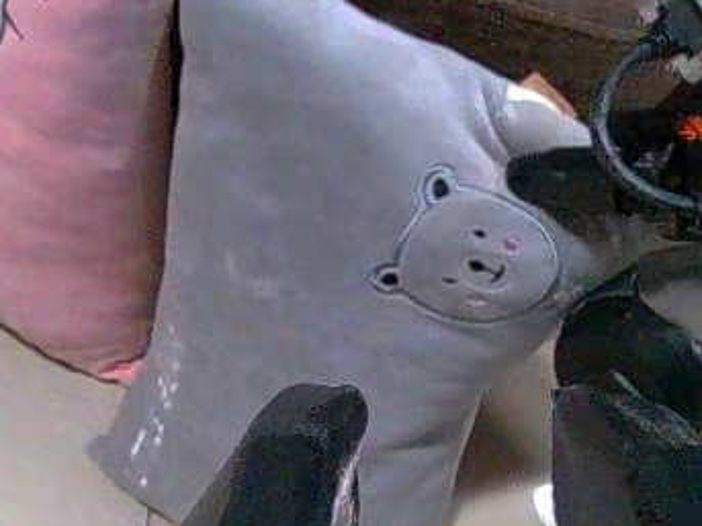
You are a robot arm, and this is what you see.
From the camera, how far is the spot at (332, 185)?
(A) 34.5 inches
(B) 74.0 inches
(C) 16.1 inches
(C) 16.1 inches
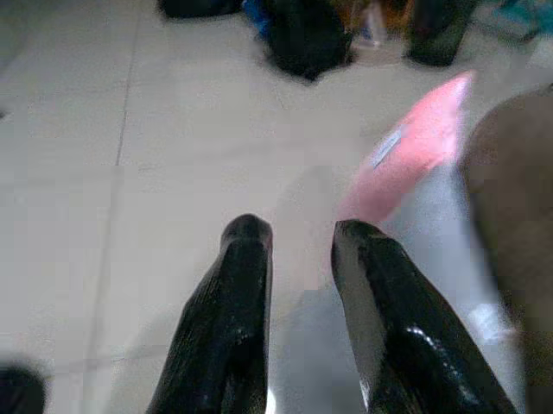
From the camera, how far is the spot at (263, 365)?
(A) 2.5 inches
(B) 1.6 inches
(A) 2.5 inches
